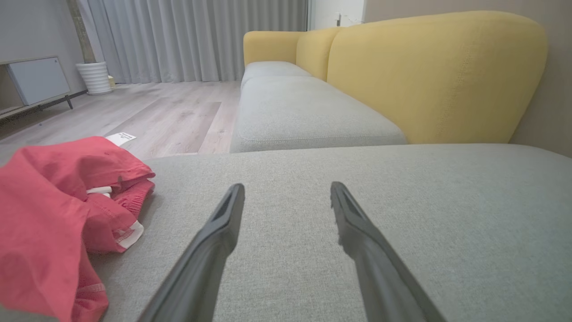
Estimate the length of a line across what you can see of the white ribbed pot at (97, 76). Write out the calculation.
True size ≈ 27.3 cm
Edge pixels: (84, 80), (107, 74)
Size in the image = √((107 - 84)² + (80 - 74)²) = 24 px
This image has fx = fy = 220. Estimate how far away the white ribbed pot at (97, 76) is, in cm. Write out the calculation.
Depth = focal length · true size / size in the image = 220 · 27.3 / 24 = 250.2 cm
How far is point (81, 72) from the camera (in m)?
2.545
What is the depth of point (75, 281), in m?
0.162
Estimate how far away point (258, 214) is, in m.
0.288
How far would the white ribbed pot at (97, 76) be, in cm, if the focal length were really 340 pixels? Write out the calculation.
Depth = focal length · true size / size in the image = 340 · 27.3 / 24 = 386.8 cm
